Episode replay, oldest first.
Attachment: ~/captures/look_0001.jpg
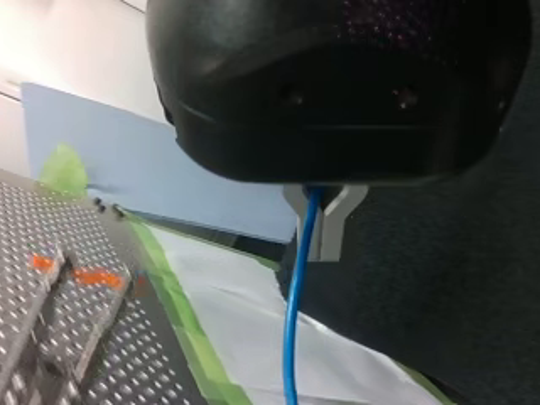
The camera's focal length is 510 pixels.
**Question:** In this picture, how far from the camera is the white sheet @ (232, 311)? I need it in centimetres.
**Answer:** about 68 cm

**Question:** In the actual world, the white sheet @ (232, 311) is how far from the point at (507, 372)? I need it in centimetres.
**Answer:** about 40 cm

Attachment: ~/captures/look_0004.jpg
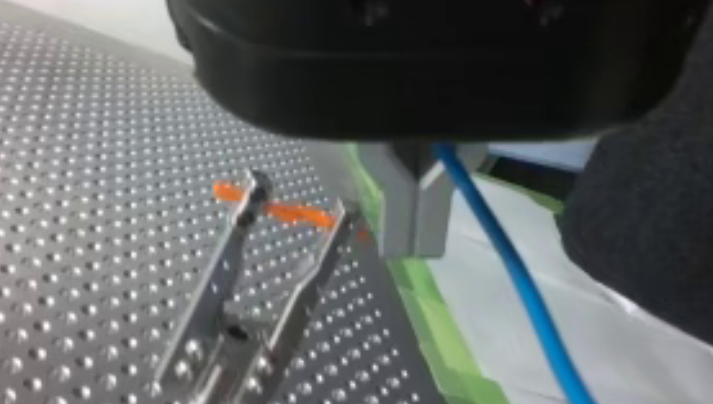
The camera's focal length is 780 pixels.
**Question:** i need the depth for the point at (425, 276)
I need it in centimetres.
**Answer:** about 59 cm

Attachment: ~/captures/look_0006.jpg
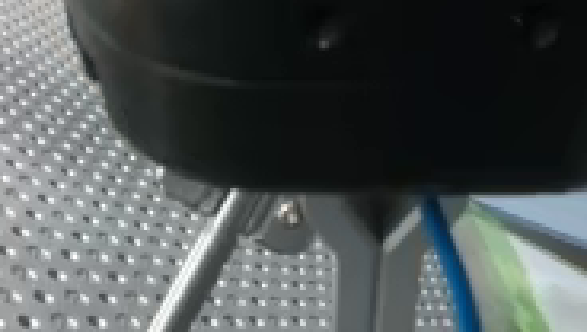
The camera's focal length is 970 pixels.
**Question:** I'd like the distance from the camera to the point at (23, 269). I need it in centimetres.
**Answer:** about 35 cm

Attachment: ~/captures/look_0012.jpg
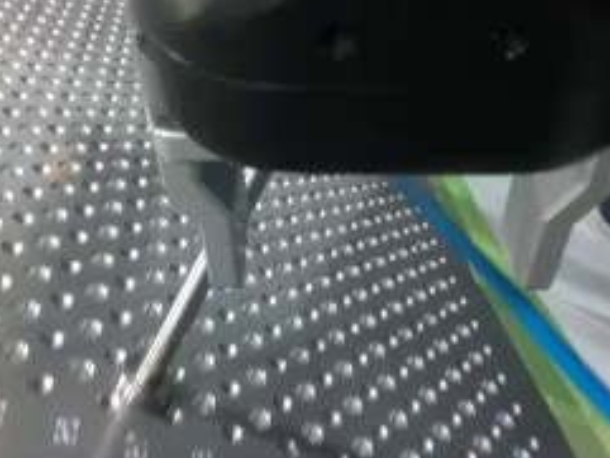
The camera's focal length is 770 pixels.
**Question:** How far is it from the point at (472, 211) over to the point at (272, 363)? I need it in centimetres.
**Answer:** about 30 cm

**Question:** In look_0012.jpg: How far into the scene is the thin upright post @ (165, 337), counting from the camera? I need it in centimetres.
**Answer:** about 23 cm

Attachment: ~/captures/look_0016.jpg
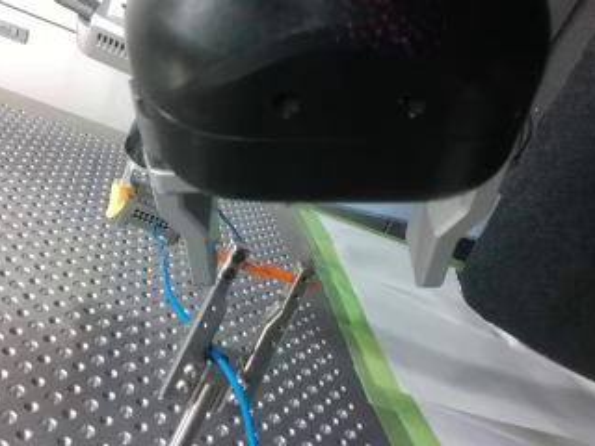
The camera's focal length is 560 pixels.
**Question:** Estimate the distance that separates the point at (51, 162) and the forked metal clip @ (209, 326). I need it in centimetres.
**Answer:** about 47 cm

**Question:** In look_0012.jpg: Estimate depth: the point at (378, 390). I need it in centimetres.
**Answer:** about 30 cm

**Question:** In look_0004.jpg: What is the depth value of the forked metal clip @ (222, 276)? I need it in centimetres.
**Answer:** about 19 cm

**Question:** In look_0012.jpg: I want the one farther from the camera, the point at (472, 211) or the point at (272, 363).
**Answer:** the point at (472, 211)

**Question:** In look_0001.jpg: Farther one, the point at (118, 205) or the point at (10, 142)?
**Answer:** the point at (10, 142)

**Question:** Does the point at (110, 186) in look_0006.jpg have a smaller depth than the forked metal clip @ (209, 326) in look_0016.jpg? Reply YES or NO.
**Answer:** NO

